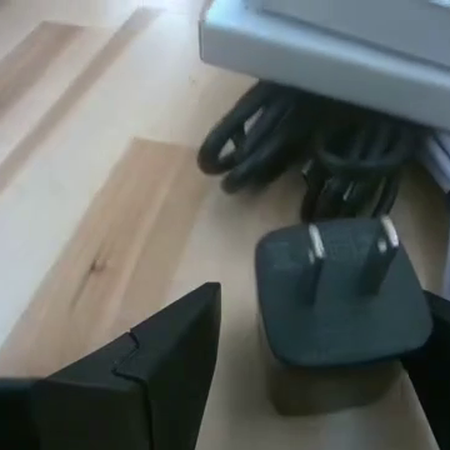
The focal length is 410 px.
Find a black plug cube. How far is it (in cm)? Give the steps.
Location: (345, 311)
Endpoints: (263, 324), (426, 305)
Size in pixels = √((426 - 263)² + (324 - 305)²) = 164 px
Actual size ≈ 3.2 cm
Depth = focal length × actual size / size in pixels = 410 × 3.2 / 164 = 8.0 cm
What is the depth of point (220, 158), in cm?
13.2
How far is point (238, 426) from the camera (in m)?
0.100
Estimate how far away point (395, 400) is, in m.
0.103
